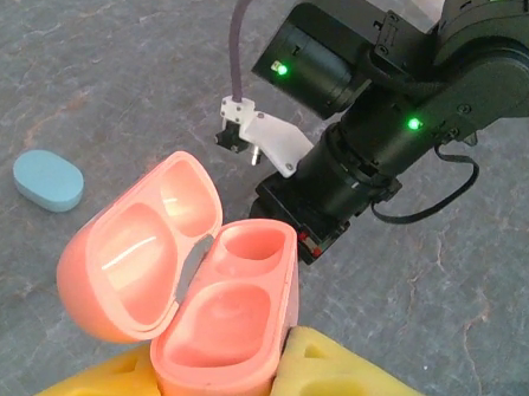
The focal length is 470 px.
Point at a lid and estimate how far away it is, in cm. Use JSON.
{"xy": [121, 265], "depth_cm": 8.0}
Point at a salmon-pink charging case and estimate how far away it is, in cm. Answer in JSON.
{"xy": [215, 348], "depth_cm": 7.7}
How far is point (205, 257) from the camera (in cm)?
10.4
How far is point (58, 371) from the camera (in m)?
0.329
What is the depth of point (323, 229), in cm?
33.1
